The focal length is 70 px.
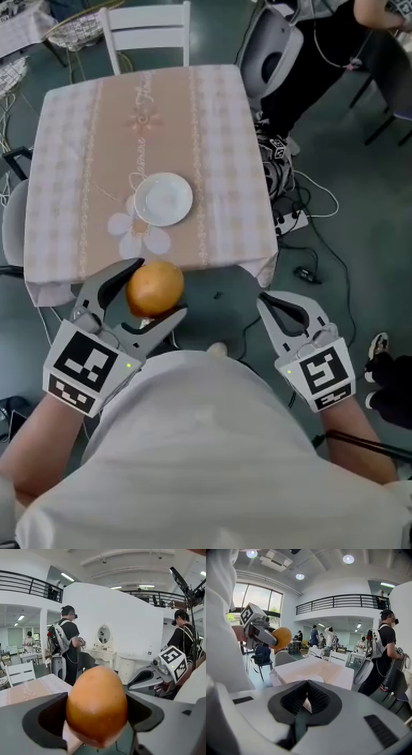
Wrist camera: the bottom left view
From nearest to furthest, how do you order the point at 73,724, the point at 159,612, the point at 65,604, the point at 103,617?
the point at 73,724
the point at 159,612
the point at 103,617
the point at 65,604

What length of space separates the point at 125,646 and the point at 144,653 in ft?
1.979

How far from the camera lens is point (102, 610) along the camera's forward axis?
7.956 ft

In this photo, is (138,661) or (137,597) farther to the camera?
(137,597)

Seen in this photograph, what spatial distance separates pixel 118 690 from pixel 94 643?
8.769 ft

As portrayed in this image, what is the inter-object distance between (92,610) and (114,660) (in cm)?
192.2

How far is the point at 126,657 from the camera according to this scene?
1.780 metres

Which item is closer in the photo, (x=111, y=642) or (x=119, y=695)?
(x=119, y=695)

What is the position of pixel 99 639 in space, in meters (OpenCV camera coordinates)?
(-0.102, -0.437, 2.610)

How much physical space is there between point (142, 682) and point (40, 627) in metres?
3.725

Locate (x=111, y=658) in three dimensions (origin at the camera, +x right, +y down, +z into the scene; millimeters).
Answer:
(257, 184, 2132)

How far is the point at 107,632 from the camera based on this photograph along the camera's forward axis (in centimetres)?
247.2

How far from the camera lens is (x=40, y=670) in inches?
86.95

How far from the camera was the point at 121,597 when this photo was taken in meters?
2.118

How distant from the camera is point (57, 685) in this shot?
567 mm

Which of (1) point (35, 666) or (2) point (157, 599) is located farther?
(2) point (157, 599)

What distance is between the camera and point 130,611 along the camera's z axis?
2103 mm

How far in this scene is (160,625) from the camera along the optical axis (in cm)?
182.5

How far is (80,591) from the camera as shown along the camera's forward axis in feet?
8.634

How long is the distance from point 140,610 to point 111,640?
1.268 meters

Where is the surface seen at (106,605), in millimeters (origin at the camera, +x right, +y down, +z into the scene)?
(119, -1577, 2356)

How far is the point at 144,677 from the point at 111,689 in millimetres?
220

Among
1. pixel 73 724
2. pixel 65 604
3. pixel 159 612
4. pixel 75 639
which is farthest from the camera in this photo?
pixel 65 604
